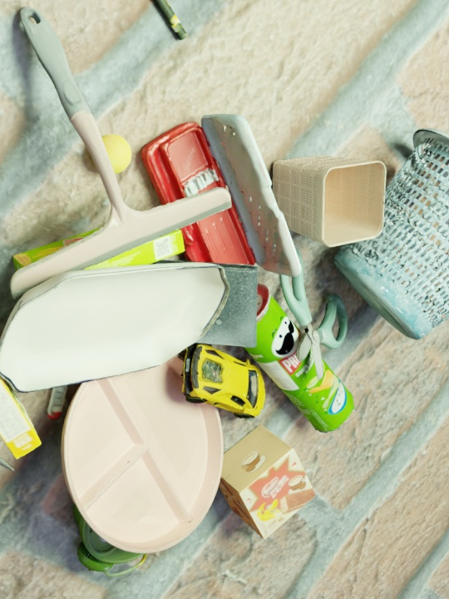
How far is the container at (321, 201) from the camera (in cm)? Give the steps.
Opposite edges: (273, 189), (385, 189)
Actual size ≈ 13.2 cm
Apparent size = 385 − 273 = 112 px
Focal length ≈ 760 px
Depth = focal length × actual size / apparent size = 760 × 13.2 / 112 = 89.6 cm
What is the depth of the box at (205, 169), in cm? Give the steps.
Opposite edges: (217, 113), (280, 274)
Actual size ≈ 19.0 cm
Apparent size = √((280 − 217)² + (274 − 113)²) = 173 px
Depth = focal length × actual size / apparent size = 760 × 19.0 / 173 = 83.5 cm
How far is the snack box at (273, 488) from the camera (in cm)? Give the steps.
Opposite edges: (233, 445), (292, 515)
Actual size ≈ 12.1 cm
Apparent size = √((292 − 233)² + (515 − 445)²) = 92 px
Depth = focal length × actual size / apparent size = 760 × 12.1 / 92 = 100.0 cm
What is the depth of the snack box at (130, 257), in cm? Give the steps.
Opposite edges: (15, 254), (182, 253)
Actual size ≈ 17.1 cm
Apparent size = √((182 − 15)² + (254 − 253)²) = 167 px
Depth = focal length × actual size / apparent size = 760 × 17.1 / 167 = 77.8 cm
